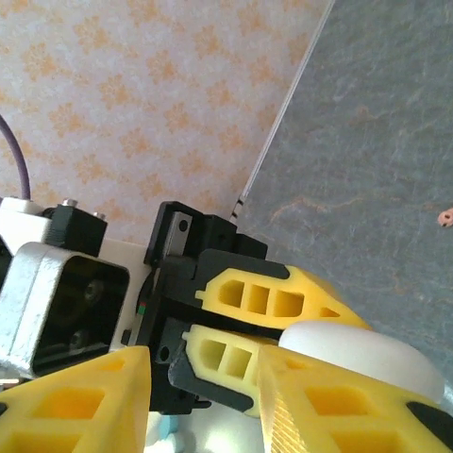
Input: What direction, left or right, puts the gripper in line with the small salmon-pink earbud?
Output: Measured against the claw, the small salmon-pink earbud lies right.
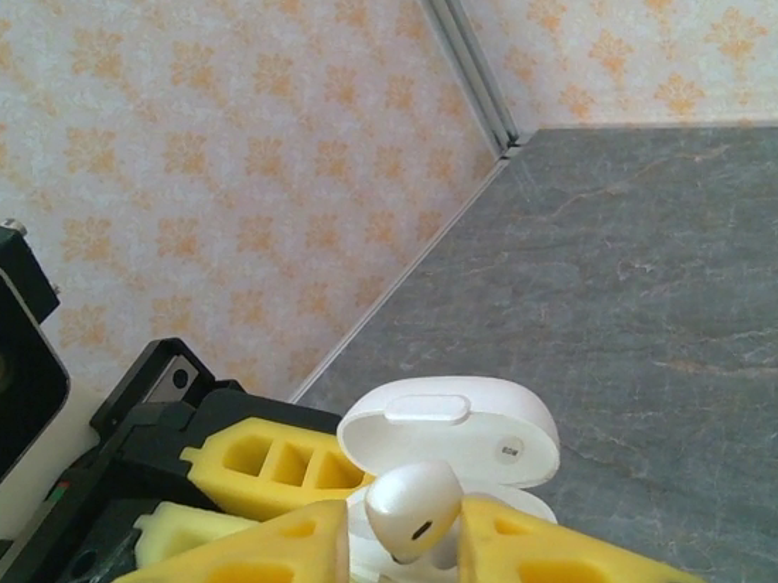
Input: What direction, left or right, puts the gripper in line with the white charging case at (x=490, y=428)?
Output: Measured against the claw, the white charging case lies right.
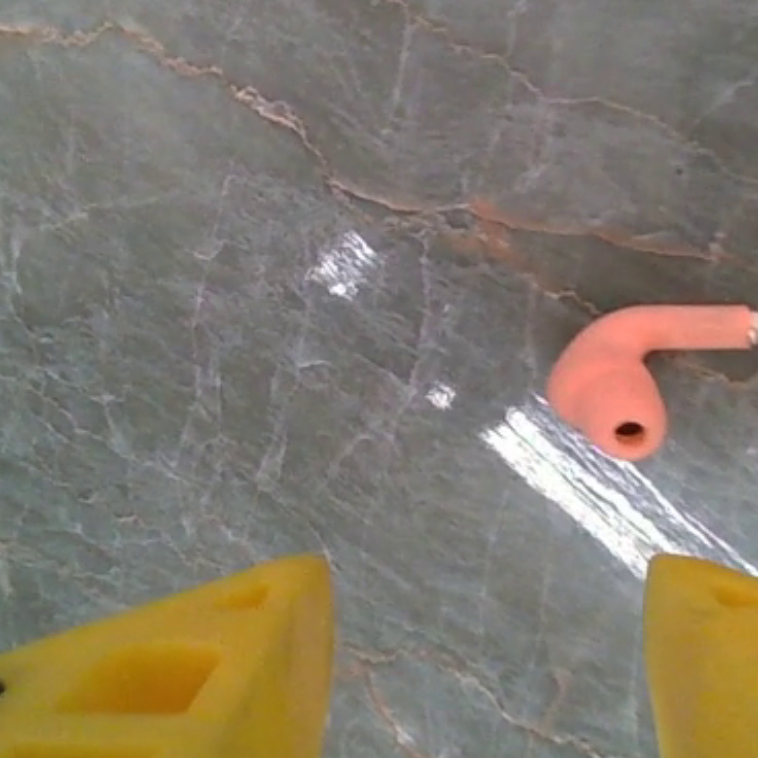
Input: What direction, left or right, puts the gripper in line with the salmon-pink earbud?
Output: Measured against the claw, the salmon-pink earbud lies right.
